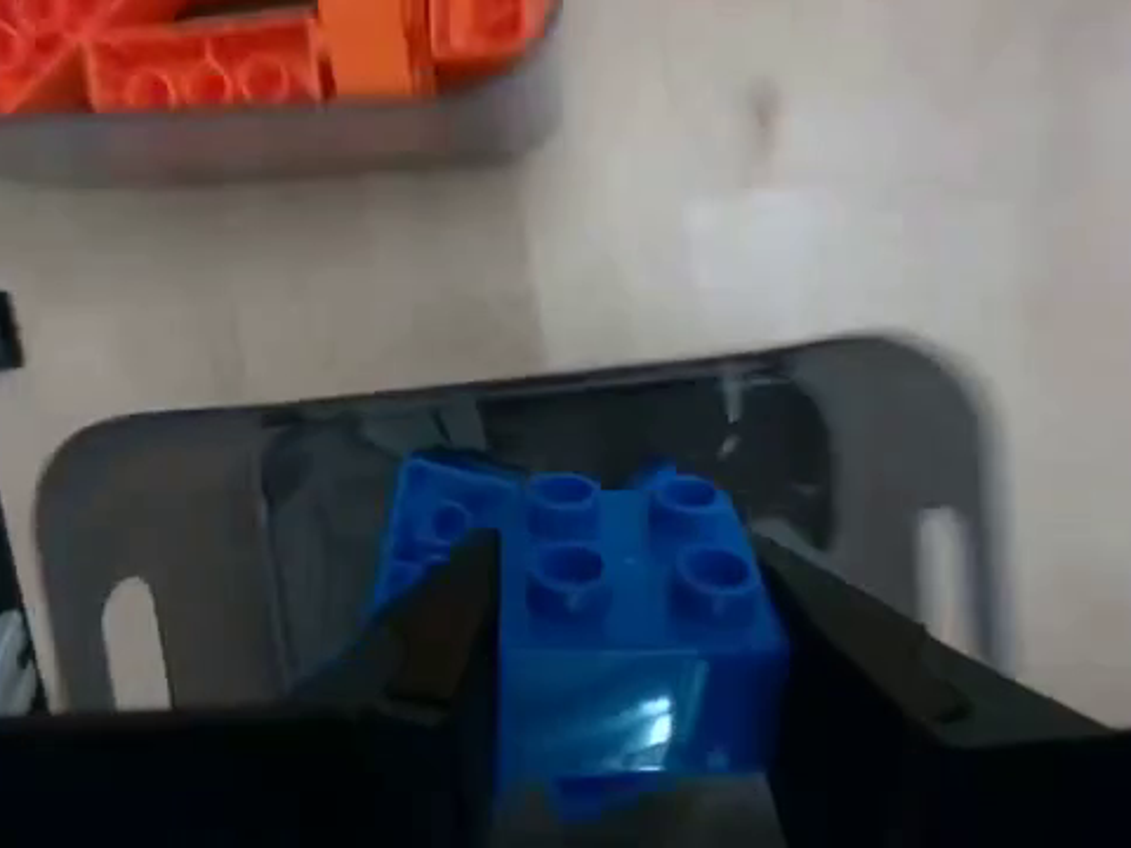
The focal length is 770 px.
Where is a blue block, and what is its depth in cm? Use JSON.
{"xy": [644, 644], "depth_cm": 7.9}
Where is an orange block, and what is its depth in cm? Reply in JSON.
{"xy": [229, 60], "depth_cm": 20.2}
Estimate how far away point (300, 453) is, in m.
0.24
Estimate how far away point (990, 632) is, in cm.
23.0
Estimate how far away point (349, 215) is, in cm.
23.1
